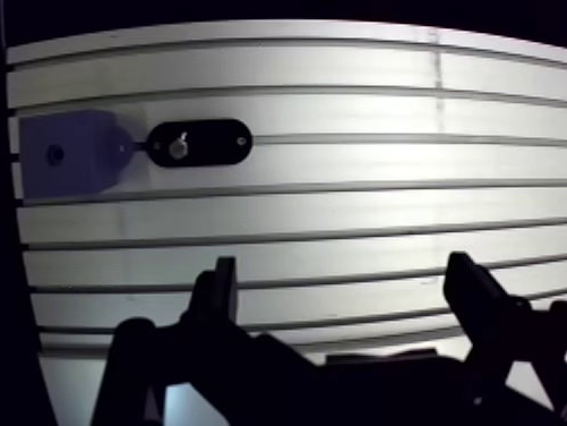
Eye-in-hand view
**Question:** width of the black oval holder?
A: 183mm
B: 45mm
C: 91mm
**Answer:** B

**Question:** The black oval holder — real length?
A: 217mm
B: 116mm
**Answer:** B

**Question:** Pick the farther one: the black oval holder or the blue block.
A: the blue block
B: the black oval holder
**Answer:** B

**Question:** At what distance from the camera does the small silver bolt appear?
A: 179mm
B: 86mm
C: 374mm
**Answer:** C

